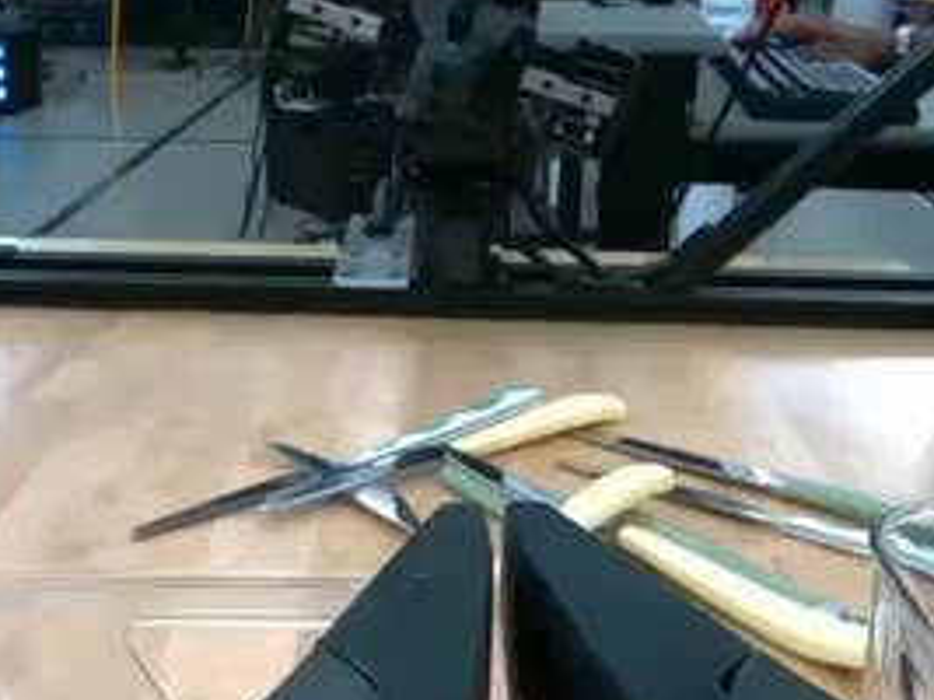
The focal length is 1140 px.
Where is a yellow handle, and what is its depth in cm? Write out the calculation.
Position in the image: (771, 614)
Edges: (631, 552), (865, 655)
Apparent size = √((865 - 631)² + (655 - 552)²) = 256 px
Actual size ≈ 9.7 cm
Depth = focal length · actual size / apparent size = 1140 · 9.7 / 256 = 43.2 cm
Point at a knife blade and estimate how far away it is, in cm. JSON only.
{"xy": [383, 498], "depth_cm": 51.5}
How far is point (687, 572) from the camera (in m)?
0.45
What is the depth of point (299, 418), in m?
0.61
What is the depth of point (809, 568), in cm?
46.4
